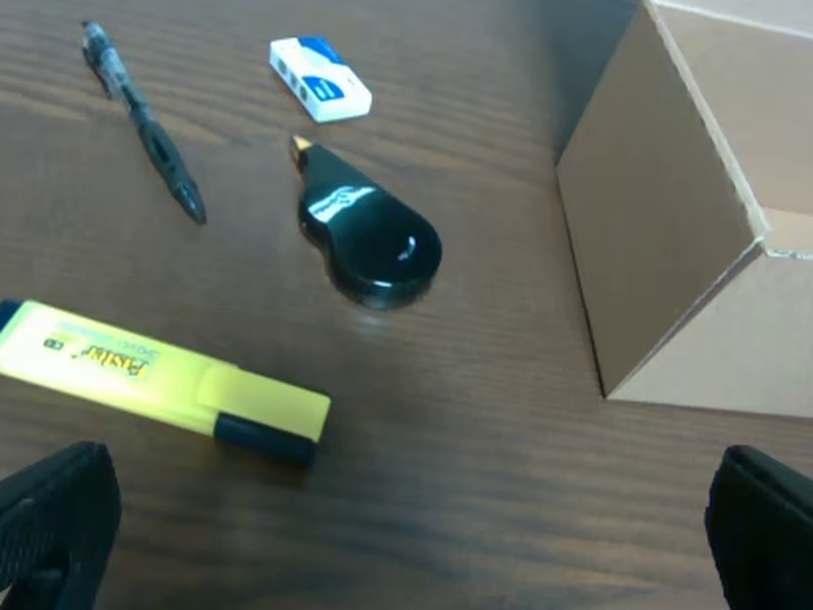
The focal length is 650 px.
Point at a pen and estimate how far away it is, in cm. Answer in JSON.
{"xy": [96, 46], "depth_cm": 30.8}
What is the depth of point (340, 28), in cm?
37.8
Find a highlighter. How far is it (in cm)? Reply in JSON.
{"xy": [42, 344], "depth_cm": 20.6}
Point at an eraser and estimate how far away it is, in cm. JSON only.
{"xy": [334, 96], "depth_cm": 31.3}
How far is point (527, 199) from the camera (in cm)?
32.1
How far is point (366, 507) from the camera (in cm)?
21.1
